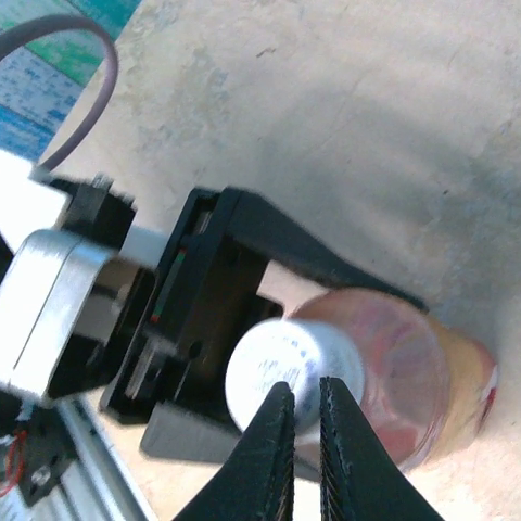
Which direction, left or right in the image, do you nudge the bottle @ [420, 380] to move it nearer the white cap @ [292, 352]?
left

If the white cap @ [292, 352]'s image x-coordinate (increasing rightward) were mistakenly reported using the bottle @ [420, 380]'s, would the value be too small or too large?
too large

